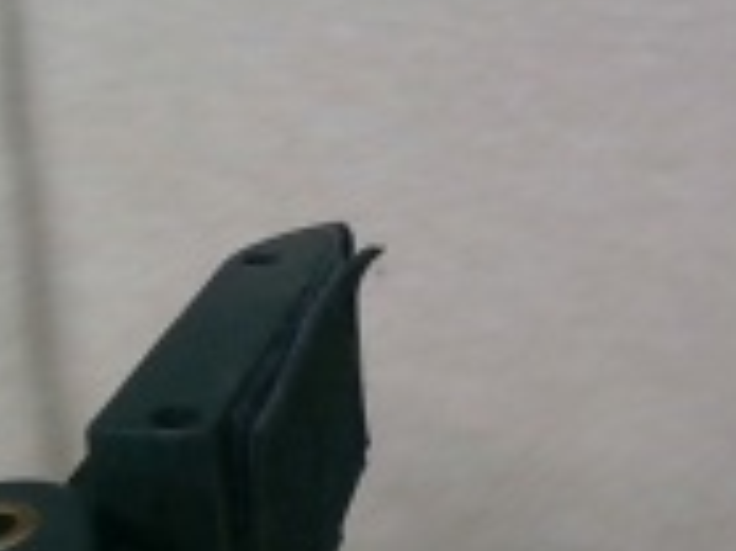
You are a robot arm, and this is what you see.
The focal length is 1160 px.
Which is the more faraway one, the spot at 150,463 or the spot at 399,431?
The spot at 399,431

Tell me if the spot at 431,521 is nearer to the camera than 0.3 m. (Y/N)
Y

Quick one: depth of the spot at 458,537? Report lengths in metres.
Around 0.148 m

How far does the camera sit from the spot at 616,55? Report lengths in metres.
Around 0.205 m

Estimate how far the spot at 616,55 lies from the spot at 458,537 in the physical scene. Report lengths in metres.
Around 0.099 m

